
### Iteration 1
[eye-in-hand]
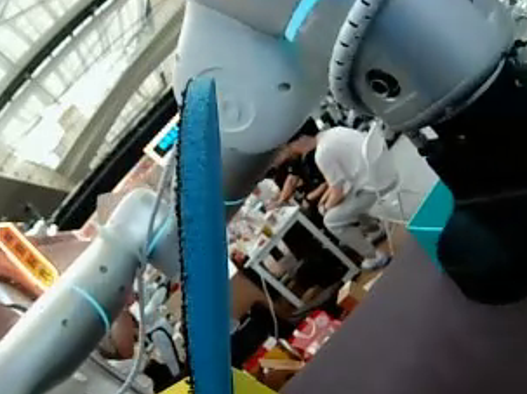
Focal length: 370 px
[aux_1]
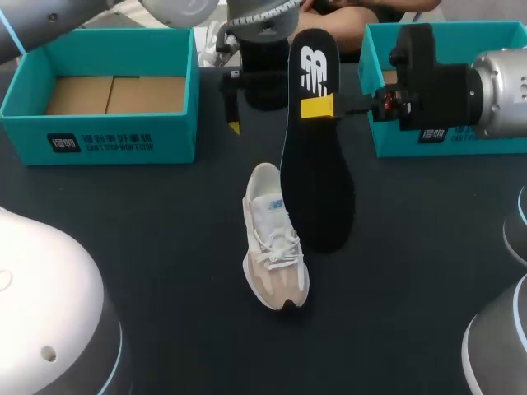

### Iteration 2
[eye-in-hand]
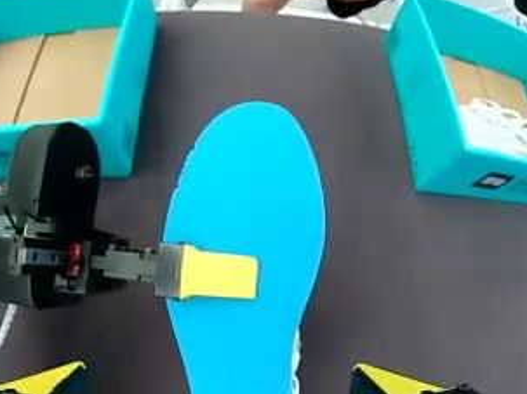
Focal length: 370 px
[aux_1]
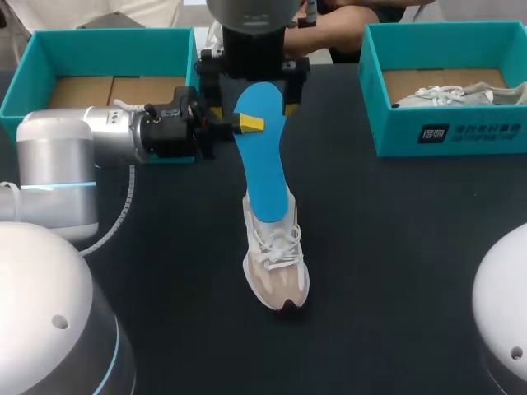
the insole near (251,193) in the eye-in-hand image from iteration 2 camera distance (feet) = 0.7
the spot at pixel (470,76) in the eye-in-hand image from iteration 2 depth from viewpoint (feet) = 2.0
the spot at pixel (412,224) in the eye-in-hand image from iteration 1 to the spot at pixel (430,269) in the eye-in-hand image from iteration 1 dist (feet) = 0.5
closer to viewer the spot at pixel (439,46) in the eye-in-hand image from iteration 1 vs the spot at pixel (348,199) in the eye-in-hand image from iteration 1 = spot at pixel (439,46) in the eye-in-hand image from iteration 1
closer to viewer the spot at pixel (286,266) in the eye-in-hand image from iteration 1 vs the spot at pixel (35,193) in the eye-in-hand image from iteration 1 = spot at pixel (286,266) in the eye-in-hand image from iteration 1
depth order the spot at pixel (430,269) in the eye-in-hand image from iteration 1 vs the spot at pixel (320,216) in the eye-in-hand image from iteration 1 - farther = spot at pixel (320,216) in the eye-in-hand image from iteration 1
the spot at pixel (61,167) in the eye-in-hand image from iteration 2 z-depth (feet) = 0.6
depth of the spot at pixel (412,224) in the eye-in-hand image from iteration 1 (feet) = 2.4
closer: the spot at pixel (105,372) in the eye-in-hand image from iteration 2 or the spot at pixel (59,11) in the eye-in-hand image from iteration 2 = spot at pixel (105,372) in the eye-in-hand image from iteration 2
